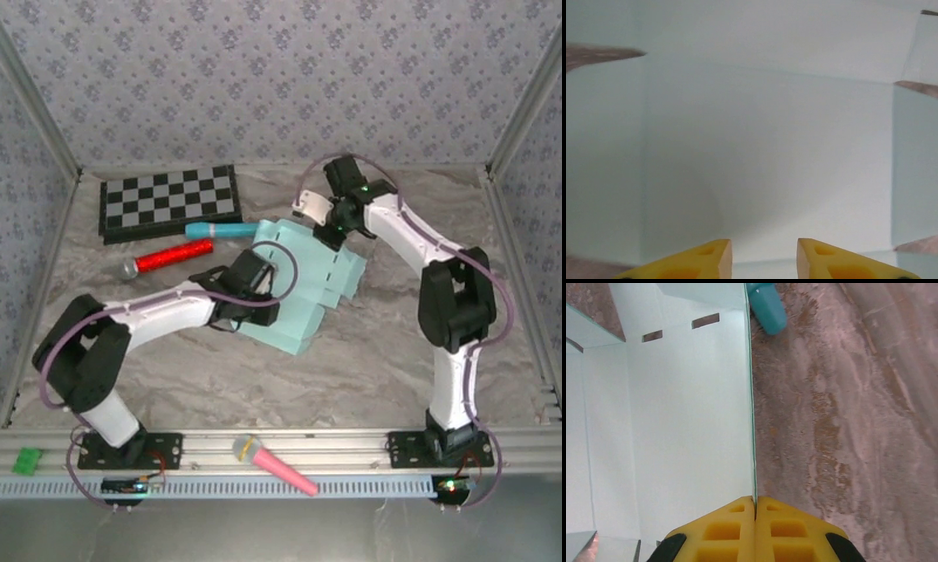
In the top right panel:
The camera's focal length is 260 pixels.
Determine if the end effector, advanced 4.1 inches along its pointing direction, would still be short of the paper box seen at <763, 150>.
nope
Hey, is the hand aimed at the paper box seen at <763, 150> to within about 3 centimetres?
yep
